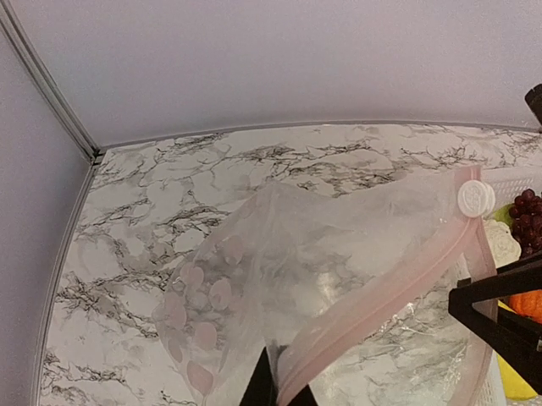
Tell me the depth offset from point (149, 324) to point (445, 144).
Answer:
Taking point (149, 324) as the reference, point (445, 144) is farther away by 13.0 cm.
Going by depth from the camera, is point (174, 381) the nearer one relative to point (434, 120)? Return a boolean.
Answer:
true
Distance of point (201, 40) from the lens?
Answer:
The depth at point (201, 40) is 42.4 cm.
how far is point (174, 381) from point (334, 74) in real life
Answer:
In the real scene, point (334, 74) and point (174, 381) are separated by 56.1 cm, point to point.
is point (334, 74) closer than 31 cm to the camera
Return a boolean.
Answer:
false
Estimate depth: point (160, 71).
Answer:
Point (160, 71) appears at a camera distance of 47.0 cm.
